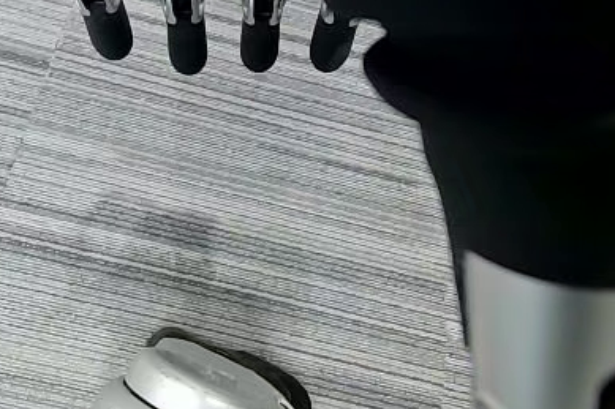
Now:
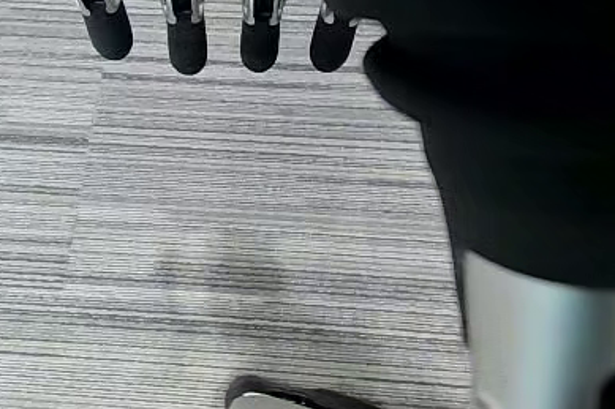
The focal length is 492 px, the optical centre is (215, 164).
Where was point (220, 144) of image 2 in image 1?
[187, 96]
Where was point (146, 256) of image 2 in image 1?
[90, 194]
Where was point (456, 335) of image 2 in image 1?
[383, 321]
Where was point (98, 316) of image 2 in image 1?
[29, 245]
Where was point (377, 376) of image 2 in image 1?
[298, 347]
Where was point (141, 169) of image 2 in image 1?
[100, 104]
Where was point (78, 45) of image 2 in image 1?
out of view
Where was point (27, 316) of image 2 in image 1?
out of view
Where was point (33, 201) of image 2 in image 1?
out of view
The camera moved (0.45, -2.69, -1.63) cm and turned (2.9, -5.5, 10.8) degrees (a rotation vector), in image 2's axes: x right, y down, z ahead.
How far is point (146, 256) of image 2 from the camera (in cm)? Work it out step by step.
Match in image 1: (90, 194)
Lens distortion: small
With the camera's turn undone = (90, 194) rotated by (-2.9, 5.5, -10.8) degrees = (148, 236)
Shift in y = 236 - 256 = -20 px
Pixels from centre = 236 - 164 = 72 px
Depth = (focal length * move down - pixels from centre * move ahead) / shift = (492 * (-2.69) - 72 * (-1.63)) / (-20) = (-1323.48 - (-117.36)) / (-20) = -1206.12 / (-20) = 60.3 cm
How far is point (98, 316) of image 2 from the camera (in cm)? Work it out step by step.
Match in image 1: (29, 245)
Lens distortion: small
With the camera's turn undone = (29, 245) rotated by (-2.9, 5.5, -10.8) degrees = (99, 297)
Shift in y = 297 - 316 = -19 px
Pixels from centre = 297 - 164 = 133 px
Depth = (focal length * move down - pixels from centre * move ahead) / shift = (492 * (-2.69) - 133 * (-1.63)) / (-19) = (-1323.48 - (-216.79)) / (-19) = -1106.69 / (-19) = 58.2 cm
